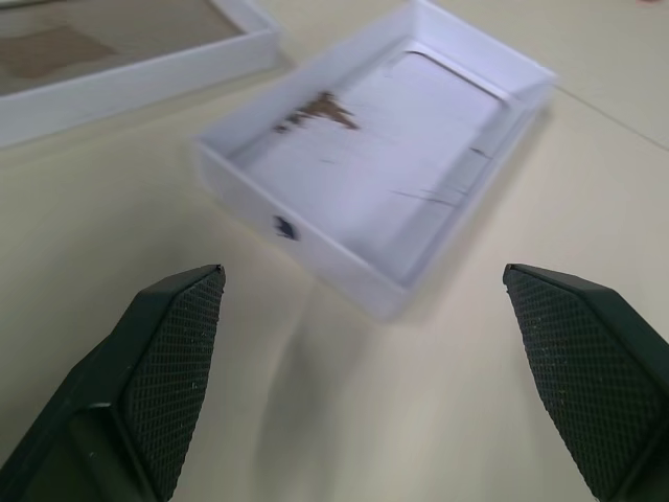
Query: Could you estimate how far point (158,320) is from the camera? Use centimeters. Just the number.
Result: 6.7
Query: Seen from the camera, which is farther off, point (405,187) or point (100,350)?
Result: point (405,187)
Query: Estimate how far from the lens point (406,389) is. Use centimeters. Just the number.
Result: 14.6
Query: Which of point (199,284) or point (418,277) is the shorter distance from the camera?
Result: point (199,284)
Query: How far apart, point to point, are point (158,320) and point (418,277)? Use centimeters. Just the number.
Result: 11.7
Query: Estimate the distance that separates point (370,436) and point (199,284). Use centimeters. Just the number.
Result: 8.4
